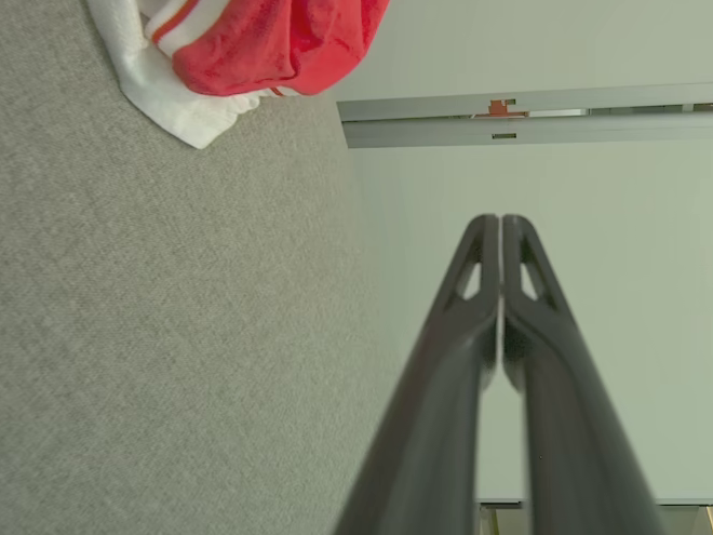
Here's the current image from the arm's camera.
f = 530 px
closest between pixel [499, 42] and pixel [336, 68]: Pixel [336, 68].
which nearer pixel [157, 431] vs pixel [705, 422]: Pixel [157, 431].
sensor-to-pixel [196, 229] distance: 0.250 m.
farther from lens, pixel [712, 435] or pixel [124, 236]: Pixel [712, 435].
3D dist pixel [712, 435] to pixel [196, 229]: 1.185 m.
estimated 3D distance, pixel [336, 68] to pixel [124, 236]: 0.140 m.
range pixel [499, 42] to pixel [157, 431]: 0.594 m.
